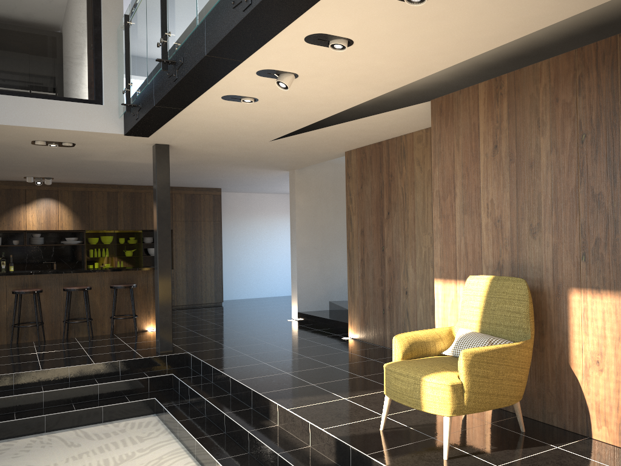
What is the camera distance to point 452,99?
4793mm

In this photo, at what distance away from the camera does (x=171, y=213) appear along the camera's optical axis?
39.0ft

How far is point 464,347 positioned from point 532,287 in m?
0.72

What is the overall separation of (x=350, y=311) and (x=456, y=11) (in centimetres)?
519

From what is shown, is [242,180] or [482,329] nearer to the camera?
[482,329]

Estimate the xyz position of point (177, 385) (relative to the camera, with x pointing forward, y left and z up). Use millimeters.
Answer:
(6367, 1576, -1719)

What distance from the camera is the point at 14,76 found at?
24.0 metres

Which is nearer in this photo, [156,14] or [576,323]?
[576,323]

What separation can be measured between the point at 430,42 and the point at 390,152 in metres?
3.32

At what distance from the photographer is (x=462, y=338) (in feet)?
13.2

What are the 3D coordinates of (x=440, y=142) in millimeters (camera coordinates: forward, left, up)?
(4927, -1192, 898)

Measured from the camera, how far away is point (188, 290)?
12050mm

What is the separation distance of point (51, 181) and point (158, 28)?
6585 millimetres

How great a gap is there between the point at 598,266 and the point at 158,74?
12.8 feet

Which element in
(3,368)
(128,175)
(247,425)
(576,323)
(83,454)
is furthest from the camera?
(128,175)

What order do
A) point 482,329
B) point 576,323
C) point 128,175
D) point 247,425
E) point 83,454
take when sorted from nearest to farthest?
point 576,323 < point 482,329 < point 247,425 < point 83,454 < point 128,175

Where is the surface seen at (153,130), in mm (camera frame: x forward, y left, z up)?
(6060, 1774, 1235)

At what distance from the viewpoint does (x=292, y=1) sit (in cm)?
290

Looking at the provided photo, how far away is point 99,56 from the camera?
6.25m

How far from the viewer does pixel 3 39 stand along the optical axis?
25.7 m

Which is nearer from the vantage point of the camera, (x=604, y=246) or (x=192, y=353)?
(x=604, y=246)

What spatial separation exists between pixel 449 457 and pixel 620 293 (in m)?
1.54

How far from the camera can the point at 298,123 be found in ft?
19.4
